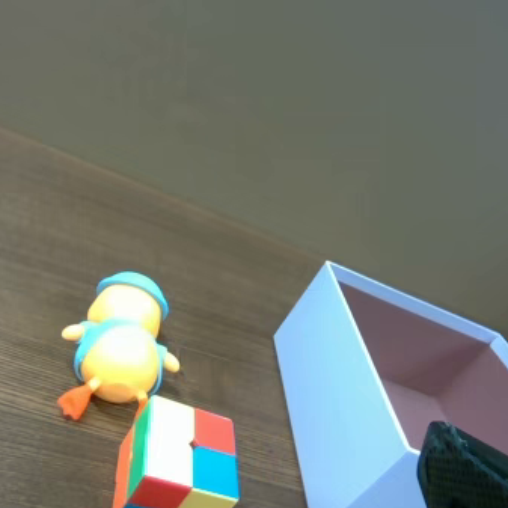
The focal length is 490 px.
To line up with the gripper, the yellow duck toy @ <121, 361> must be moved to the right in this image.
Gripper direction (vertical, image) to get away from the colour cube @ <178, 481>: up.
Toward the yellow duck toy @ <121, 361>, the colour cube @ <178, 481> must move in the image in this vertical direction: up.
